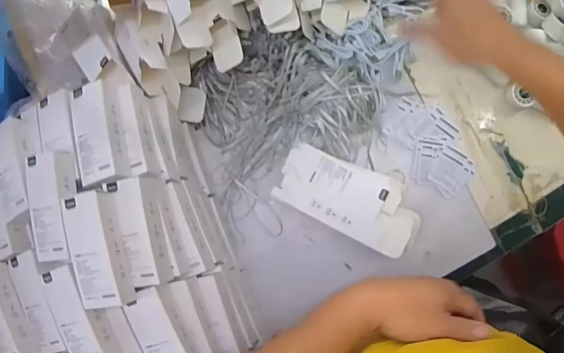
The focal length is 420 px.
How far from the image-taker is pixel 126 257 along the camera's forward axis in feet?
1.471

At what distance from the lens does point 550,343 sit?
0.396 m

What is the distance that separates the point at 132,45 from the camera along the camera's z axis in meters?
0.553

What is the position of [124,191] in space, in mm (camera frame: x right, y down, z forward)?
(-181, 22, 456)

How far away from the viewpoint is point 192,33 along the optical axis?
1.819ft

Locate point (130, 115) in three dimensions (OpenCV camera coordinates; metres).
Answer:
(-0.196, -0.068, 0.510)

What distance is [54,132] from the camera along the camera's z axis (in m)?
0.484

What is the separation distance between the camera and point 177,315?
1.517 ft

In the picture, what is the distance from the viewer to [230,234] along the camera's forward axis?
0.681m

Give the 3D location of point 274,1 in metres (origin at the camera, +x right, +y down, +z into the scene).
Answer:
(-0.018, -0.242, 0.557)

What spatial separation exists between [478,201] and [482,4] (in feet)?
1.146

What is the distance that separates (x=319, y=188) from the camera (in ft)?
1.969

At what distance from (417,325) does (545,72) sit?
0.267 m

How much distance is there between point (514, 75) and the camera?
0.338 metres
